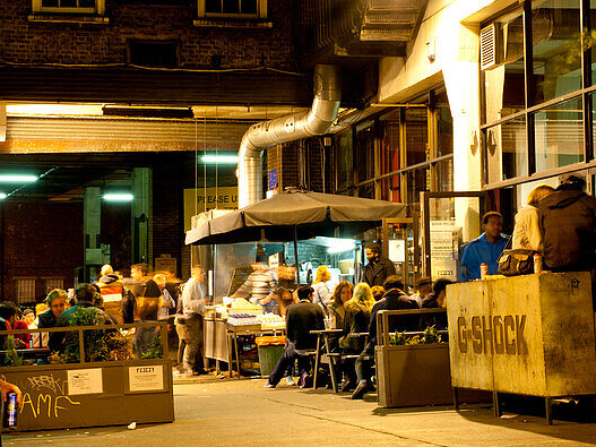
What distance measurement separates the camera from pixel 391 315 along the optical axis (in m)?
12.8

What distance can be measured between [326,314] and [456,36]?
4.53 metres

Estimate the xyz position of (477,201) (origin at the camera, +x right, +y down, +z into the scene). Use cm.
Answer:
(263, -32, 1719)

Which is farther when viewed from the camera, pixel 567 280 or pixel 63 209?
pixel 63 209

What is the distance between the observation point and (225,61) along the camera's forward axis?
22.3m

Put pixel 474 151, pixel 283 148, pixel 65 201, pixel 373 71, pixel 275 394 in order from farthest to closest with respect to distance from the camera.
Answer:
pixel 65 201, pixel 283 148, pixel 373 71, pixel 474 151, pixel 275 394

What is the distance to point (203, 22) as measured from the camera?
72.7ft

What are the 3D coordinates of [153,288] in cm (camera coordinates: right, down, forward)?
(-255, 114, 2056)

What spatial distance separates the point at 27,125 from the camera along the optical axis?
25232mm

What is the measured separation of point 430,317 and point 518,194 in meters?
3.86

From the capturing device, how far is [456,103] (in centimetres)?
1751

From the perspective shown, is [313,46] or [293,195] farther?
[313,46]

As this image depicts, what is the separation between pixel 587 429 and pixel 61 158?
93.4 ft

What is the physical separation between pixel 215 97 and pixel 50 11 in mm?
3499

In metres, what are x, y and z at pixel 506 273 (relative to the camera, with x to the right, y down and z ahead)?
(1.72, 0.41, 9.73)

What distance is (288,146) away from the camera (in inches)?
1036

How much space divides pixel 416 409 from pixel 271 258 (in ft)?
35.8

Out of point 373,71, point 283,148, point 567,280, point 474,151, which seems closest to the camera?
point 567,280

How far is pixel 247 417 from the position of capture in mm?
11537

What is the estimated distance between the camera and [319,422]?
10.7 meters

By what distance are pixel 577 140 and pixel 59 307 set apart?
22.3 ft

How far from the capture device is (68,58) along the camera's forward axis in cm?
2152

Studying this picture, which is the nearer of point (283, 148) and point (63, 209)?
point (283, 148)
